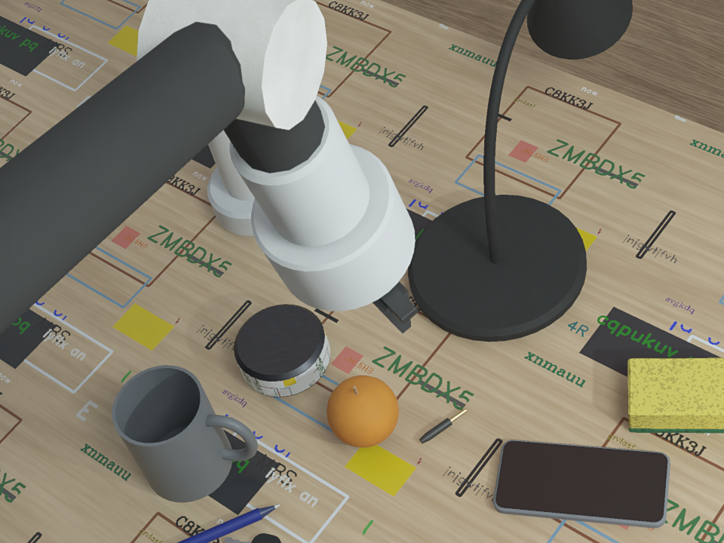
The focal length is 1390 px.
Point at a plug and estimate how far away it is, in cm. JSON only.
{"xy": [440, 427], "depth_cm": 121.4}
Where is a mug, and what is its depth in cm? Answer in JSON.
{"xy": [165, 415], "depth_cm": 124.6}
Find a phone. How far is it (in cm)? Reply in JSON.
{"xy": [583, 483], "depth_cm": 115.6}
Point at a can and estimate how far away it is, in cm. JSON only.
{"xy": [282, 350], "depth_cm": 126.0}
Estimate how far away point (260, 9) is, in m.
0.623
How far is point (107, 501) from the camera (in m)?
1.237
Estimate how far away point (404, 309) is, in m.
0.787
